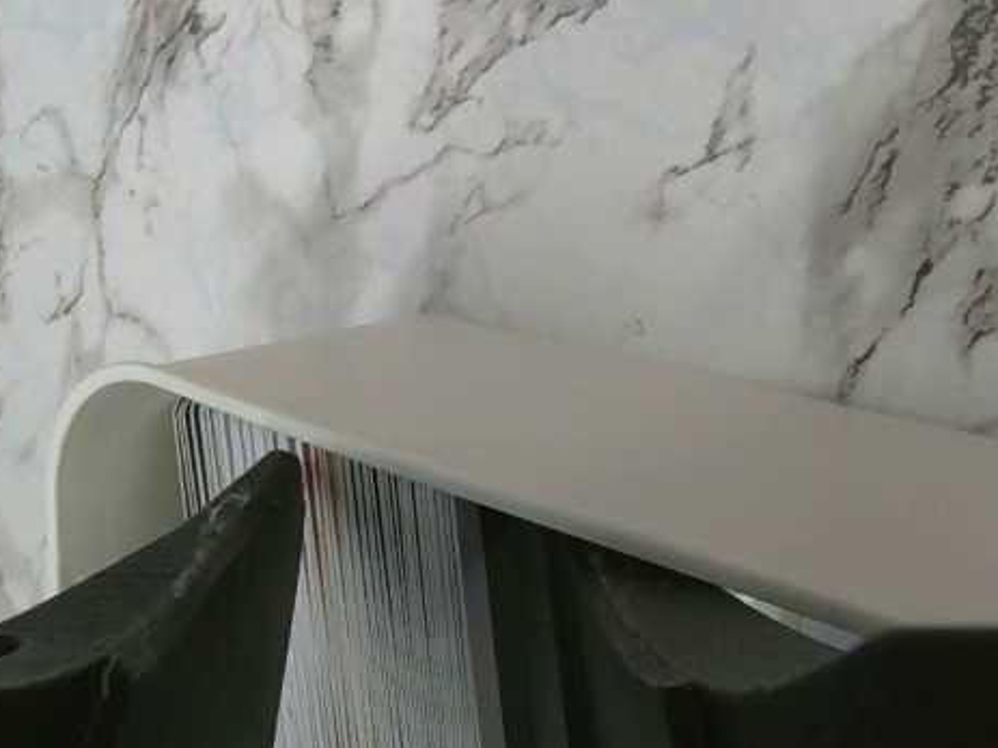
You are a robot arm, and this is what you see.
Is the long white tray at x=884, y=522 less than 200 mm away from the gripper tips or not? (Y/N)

Y

